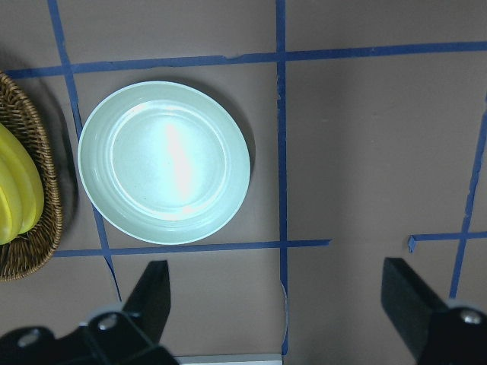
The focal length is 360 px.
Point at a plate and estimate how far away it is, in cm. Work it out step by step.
Pixel: (164, 163)
Edges: (78, 162), (249, 162)
Apparent size = 249 - 78 = 171 px
True size ≈ 19.6 cm
Depth = focal length · true size / apparent size = 360 · 19.6 / 171 = 41.3 cm
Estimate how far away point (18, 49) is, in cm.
38.9
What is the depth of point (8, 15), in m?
0.377
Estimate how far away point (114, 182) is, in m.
0.433
